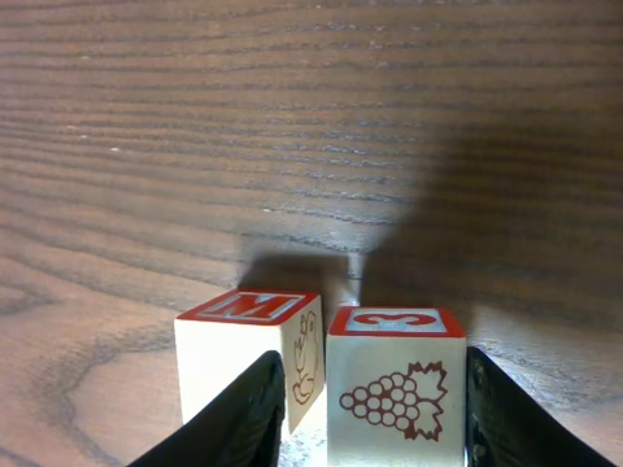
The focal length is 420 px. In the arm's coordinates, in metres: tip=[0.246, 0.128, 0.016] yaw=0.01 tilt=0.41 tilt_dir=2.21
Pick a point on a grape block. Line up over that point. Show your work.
Grape block: pixel (388, 388)
Going straight down, the gripper lands at: (363, 386)
Offset right in the picture: about 0.007 m
Offset up in the picture: about 0.003 m
Picture right, in the arm's axes = (cos(yaw), sin(yaw)) = (cos(0.01), sin(0.01)) = (1.000, 0.010)
Picture up, in the arm's axes = (-sin(yaw), cos(yaw)) = (-0.010, 1.000)
Move = offset right * picture right + offset up * picture up = 0.007 * (1.000, 0.010) + 0.003 * (-0.010, 1.000) = (0.007, 0.003) m
Goal = tip + move = (0.246, 0.128) + (0.007, 0.003) = (0.253, 0.131) m
Distance to move = sqrt(0.007^2 + 0.003^2) = 0.008 m
Lined up before moving (within 0.02 m)? 0.008 < 0.02, so yes
